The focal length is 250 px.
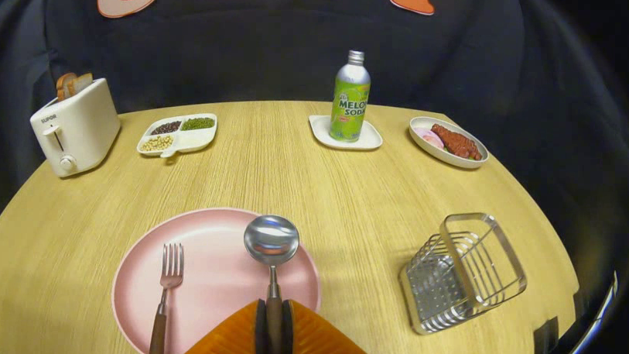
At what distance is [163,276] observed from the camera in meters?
0.19

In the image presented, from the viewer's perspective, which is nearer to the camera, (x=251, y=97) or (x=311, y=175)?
(x=311, y=175)

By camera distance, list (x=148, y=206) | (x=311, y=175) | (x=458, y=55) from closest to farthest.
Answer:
(x=148, y=206), (x=311, y=175), (x=458, y=55)

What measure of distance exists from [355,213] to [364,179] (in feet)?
0.27

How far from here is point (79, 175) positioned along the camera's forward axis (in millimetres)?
307

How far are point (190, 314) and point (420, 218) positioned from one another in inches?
11.79

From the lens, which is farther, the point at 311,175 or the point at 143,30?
the point at 143,30

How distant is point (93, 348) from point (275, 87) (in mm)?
744

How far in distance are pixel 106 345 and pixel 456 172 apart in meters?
0.58

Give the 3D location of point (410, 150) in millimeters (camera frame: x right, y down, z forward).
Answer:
(188, -61, 470)

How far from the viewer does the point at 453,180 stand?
40.5cm

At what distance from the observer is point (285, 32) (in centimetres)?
57.5

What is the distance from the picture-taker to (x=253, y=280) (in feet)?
0.70

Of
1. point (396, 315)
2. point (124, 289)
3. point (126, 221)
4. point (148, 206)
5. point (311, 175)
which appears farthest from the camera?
point (311, 175)

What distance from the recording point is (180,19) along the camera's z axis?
0.50m

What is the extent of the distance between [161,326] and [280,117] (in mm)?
494

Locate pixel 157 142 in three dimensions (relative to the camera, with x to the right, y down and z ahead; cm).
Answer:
(-27.2, -7.6, 38.3)

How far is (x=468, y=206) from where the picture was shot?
35.0 centimetres

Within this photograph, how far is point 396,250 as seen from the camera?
0.27m

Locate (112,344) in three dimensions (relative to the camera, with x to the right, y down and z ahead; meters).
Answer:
(-0.172, 0.168, 0.118)

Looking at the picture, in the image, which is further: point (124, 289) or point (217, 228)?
point (217, 228)

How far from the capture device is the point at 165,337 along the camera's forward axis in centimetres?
14.2

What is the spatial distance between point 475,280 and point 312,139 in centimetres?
37.3
